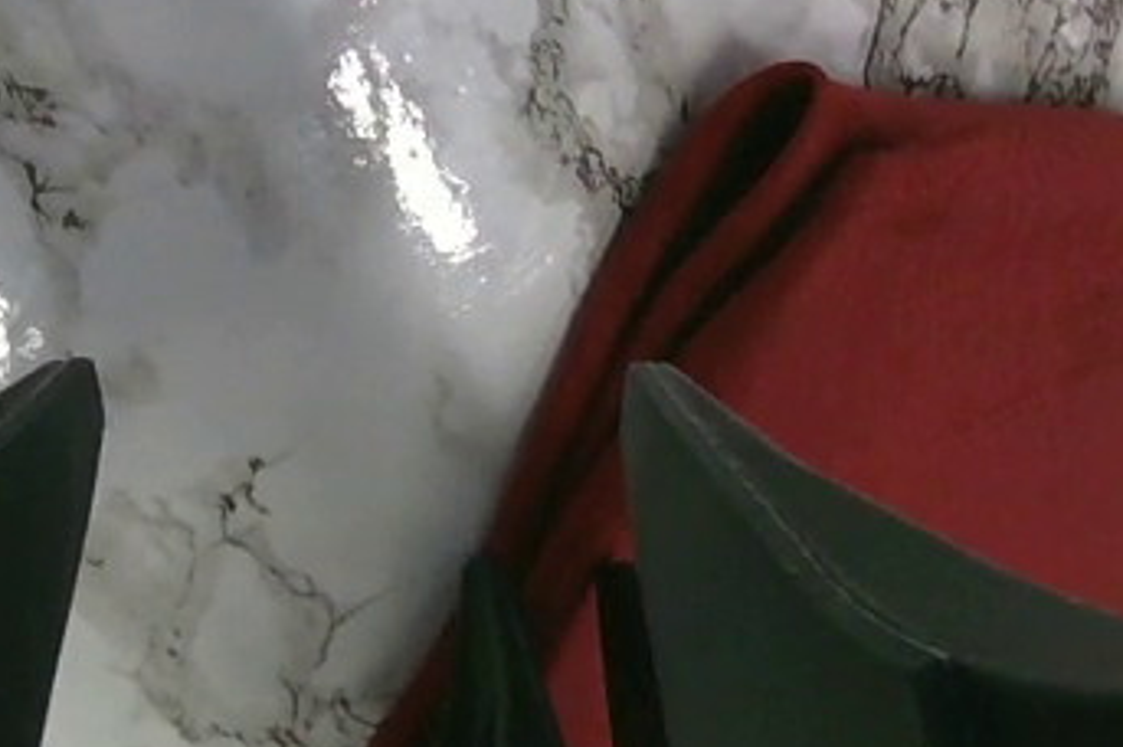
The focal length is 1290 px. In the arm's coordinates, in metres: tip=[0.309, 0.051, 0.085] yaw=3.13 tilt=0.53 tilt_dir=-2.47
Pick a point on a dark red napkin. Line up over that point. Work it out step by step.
Dark red napkin: at (1032, 322)
Going straight down, the gripper lands at: (189, 142)
Gap right in the picture ~ 0.195 m
Gap up in the picture ~ -0.086 m
Picture right, in the arm's axes = (cos(yaw), sin(yaw)) = (cos(3.13), sin(3.13)) = (-1.000, 0.012)
Picture up, in the arm's axes = (-sin(yaw), cos(yaw)) = (-0.012, -1.000)
Move = gap right * picture right + gap up * picture up = 0.195 * (-1.000, 0.012) + (-0.086) * (-0.012, -1.000) = (-0.194, 0.088) m
Target = tip + move = (0.309, 0.051) + (-0.194, 0.088) = (0.115, 0.139) m
Distance to move = sqrt((-0.194)**2 + 0.088**2) = 0.213 m
Lined up before moving (within 0.02 m)? 0.213 >= 0.02, so no
